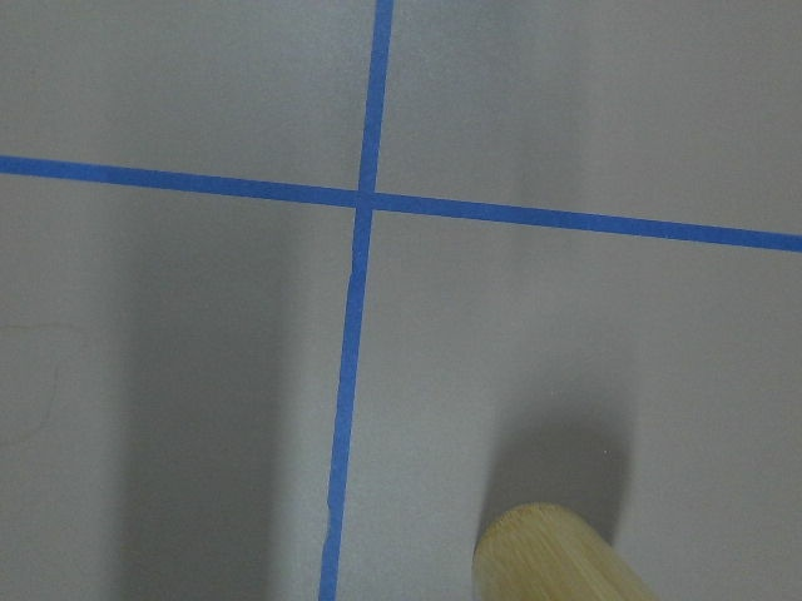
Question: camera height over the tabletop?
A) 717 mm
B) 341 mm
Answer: B)

